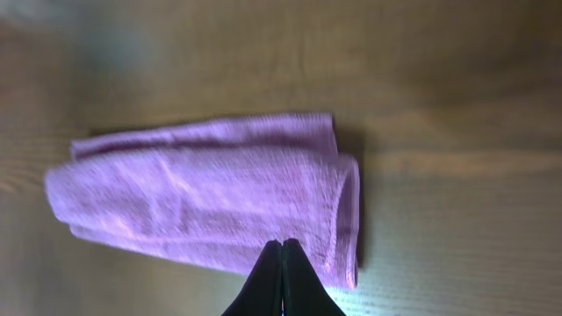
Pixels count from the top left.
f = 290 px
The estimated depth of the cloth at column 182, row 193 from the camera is 24.4 cm.
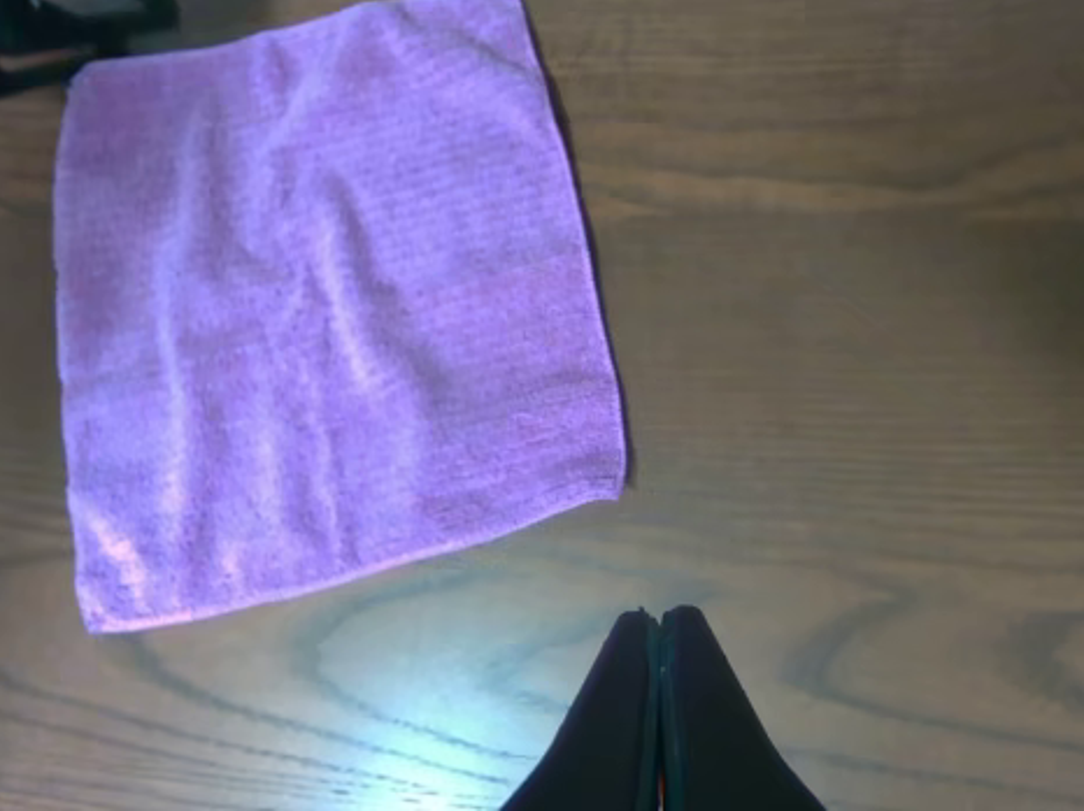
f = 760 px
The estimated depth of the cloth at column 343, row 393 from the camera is 37.5 cm.
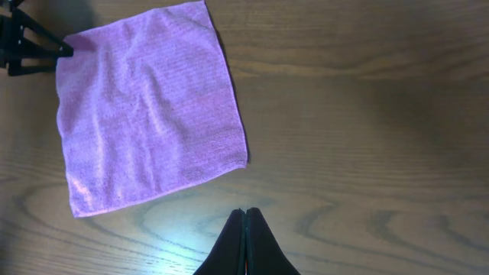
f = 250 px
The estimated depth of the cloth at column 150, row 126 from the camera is 38.1 cm.
